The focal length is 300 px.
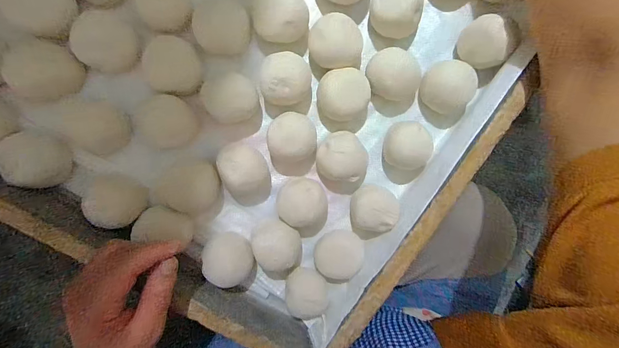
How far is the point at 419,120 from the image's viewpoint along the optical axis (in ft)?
1.138

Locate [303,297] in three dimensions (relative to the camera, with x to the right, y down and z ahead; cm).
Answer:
(-0.6, 13.7, 33.5)

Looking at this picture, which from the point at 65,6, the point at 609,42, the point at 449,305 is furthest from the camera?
the point at 449,305

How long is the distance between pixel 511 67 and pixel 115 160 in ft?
1.343

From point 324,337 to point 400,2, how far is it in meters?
0.350

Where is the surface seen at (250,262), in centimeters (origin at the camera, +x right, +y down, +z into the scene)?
(-6.3, 9.4, 32.4)

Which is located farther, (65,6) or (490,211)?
(490,211)

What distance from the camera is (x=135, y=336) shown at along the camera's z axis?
237mm

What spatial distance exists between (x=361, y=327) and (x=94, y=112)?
1.135ft

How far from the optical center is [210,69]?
0.310 meters

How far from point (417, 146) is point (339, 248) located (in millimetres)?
137

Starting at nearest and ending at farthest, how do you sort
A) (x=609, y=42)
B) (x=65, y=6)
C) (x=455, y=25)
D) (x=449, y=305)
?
(x=609, y=42), (x=65, y=6), (x=455, y=25), (x=449, y=305)

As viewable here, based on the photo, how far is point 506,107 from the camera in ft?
0.981

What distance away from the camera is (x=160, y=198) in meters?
0.314

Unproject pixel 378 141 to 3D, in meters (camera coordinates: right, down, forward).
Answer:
(0.081, -0.038, 0.355)

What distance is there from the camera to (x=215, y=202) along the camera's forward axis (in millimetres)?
335

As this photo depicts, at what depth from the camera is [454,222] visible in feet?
1.319

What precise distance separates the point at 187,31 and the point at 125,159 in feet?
0.466

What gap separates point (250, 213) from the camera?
343 millimetres

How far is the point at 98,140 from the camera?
0.306 meters

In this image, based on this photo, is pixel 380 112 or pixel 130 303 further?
pixel 380 112

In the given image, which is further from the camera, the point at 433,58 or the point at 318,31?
the point at 433,58
